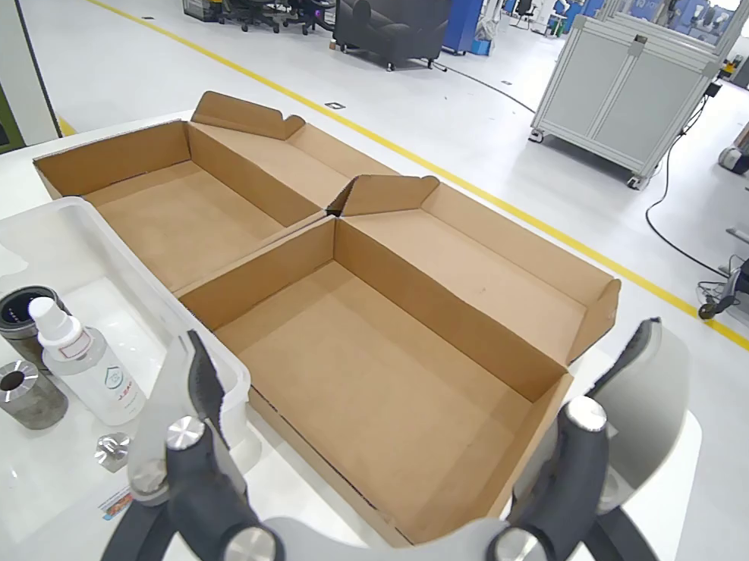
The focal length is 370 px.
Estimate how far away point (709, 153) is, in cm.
341.0
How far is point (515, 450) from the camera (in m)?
0.325
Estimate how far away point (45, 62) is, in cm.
218.1
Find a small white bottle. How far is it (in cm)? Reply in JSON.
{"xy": [83, 366], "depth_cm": 24.8}
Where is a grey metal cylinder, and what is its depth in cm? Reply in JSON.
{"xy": [25, 393], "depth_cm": 26.4}
